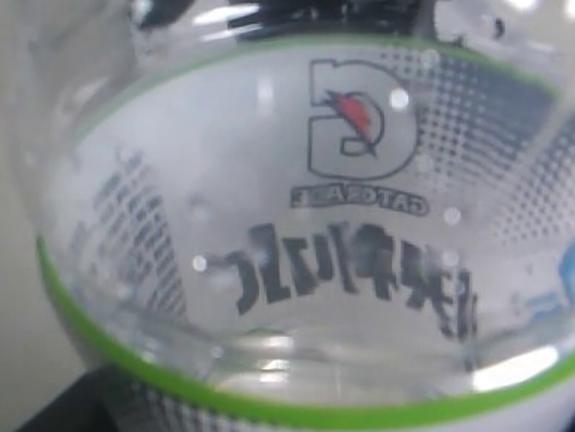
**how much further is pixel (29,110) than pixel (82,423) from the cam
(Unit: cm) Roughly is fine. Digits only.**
20

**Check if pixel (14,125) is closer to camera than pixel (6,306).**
no

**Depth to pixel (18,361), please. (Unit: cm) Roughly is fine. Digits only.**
23

